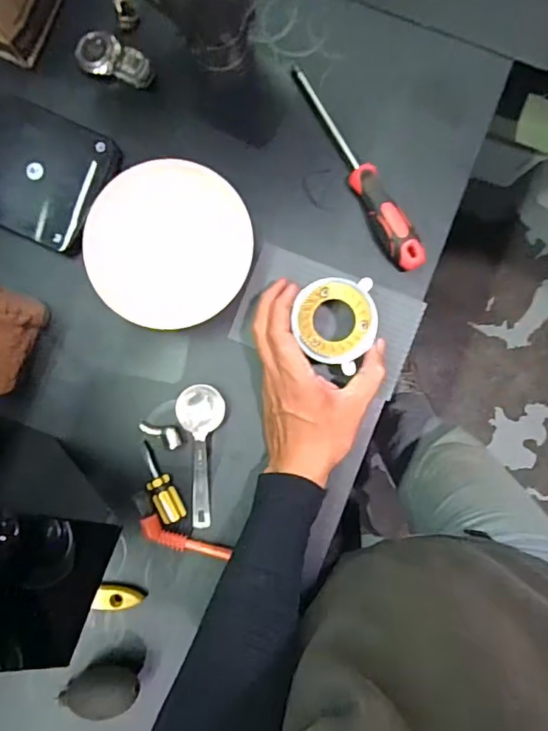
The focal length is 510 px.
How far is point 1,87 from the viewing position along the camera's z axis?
19.25 inches

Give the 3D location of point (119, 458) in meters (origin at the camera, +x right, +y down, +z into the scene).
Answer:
(-0.146, 0.087, 0.479)

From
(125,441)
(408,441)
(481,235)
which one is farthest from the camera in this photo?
(481,235)

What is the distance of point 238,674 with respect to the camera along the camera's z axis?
359 millimetres

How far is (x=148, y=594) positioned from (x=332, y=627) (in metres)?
0.189

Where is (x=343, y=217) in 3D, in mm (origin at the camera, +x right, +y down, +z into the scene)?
(66, -142, 489)

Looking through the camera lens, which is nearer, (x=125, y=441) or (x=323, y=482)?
(x=323, y=482)

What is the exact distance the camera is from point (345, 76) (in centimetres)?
48.7

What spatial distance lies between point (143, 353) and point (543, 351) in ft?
4.051

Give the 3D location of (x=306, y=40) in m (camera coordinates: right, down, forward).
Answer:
(0.031, -0.310, 0.486)

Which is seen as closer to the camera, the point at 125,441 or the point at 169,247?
the point at 169,247

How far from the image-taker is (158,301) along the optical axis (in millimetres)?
435

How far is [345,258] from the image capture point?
489mm

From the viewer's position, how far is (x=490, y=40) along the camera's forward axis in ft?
2.347

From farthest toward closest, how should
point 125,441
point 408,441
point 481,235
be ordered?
point 481,235 → point 408,441 → point 125,441

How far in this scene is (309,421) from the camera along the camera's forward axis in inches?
16.58

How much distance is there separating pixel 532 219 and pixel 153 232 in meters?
1.225

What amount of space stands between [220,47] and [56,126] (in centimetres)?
17.0

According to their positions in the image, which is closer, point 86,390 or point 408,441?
point 86,390

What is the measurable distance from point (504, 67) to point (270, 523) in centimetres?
47.6

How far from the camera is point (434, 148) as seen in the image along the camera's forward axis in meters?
0.487

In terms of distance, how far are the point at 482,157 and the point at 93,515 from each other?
1.254m

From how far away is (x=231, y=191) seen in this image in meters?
0.429
